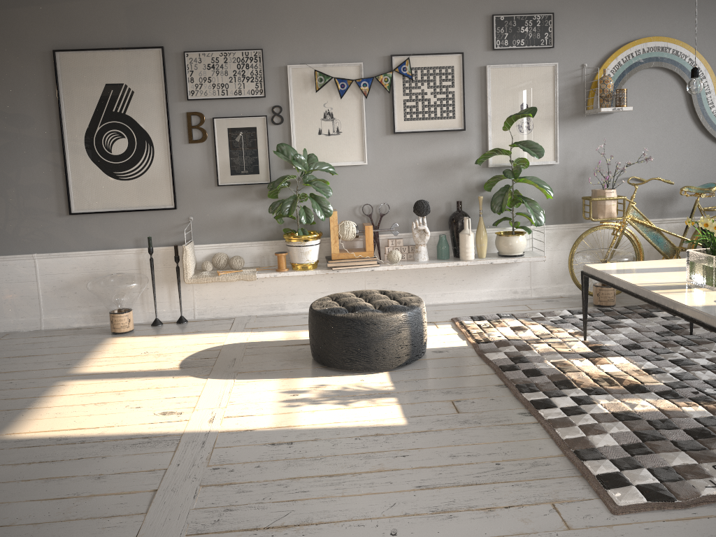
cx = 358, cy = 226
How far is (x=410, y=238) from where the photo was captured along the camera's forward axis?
16.4 ft

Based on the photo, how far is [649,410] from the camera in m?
2.83

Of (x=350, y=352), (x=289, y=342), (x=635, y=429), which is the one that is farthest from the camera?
(x=289, y=342)

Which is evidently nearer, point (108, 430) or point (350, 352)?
point (108, 430)

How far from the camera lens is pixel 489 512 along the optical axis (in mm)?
2140

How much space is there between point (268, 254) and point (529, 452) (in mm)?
2870

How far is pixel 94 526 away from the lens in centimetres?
216

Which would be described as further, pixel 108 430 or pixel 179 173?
pixel 179 173

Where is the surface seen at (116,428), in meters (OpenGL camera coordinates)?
(-1.16, -0.97, -2.97)

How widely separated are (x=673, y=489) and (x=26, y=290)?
456 cm

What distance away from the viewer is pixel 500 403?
3.04 m

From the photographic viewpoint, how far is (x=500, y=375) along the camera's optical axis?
11.1 feet

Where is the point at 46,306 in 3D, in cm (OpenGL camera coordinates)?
(-244, -63, -485)

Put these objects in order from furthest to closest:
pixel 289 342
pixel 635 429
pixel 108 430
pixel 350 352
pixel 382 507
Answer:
pixel 289 342 → pixel 350 352 → pixel 108 430 → pixel 635 429 → pixel 382 507

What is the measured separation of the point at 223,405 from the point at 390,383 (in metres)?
0.89

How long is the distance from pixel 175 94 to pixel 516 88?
267 cm

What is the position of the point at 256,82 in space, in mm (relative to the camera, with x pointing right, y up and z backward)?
(-782, 1107, -4756)

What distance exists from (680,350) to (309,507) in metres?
2.51

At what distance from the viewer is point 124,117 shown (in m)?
4.71

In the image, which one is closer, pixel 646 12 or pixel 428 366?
pixel 428 366

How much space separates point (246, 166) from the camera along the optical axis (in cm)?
482

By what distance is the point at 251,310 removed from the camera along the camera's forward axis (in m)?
4.96

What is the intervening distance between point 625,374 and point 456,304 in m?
1.83
